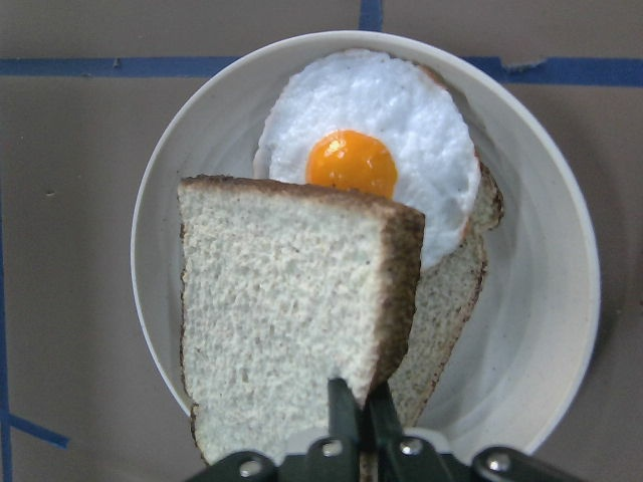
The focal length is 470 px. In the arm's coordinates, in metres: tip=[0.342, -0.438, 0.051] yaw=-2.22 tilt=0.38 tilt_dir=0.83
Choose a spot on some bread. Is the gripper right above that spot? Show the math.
Bread: at (290, 322)
Going straight down, the gripper lands at: (396, 356)
Gap right in the image ≈ -0.026 m
Gap up in the image ≈ 0.028 m
Image right, in the arm's axes = (cos(yaw), sin(yaw)) = (cos(-2.22), sin(-2.22)) = (-0.605, -0.797)
Image up, in the arm's axes = (-sin(yaw), cos(yaw)) = (0.797, -0.605)
Move = gap right × image right + gap up × image up = -0.026 × (-0.605, -0.797) + 0.028 × (0.797, -0.605) = (0.038, 0.004) m
Goal = tip + move = (0.342, -0.438) + (0.038, 0.004) = (0.380, -0.434) m
Length of the move = √(0.038² + 0.004²) = 0.038 m
Lined up (within 0.02 m)? 0.038 ≥ 0.02, so no
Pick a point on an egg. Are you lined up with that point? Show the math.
Egg: at (352, 162)
Going straight down, the gripper lands at: (396, 356)
Gap right in the image ≈ -0.006 m
Gap up in the image ≈ 0.086 m
Image right, in the arm's axes = (cos(yaw), sin(yaw)) = (cos(-2.22), sin(-2.22)) = (-0.605, -0.797)
Image up, in the arm's axes = (-sin(yaw), cos(yaw)) = (0.797, -0.605)
Move = gap right × image right + gap up × image up = -0.006 × (-0.605, -0.797) + 0.086 × (0.797, -0.605) = (0.072, -0.047) m
Goal = tip + move = (0.342, -0.438) + (0.072, -0.047) = (0.414, -0.485) m
Length of the move = √(0.072² + (-0.047)²) = 0.086 m
Lined up (within 0.02 m)? 0.086 ≥ 0.02, so no
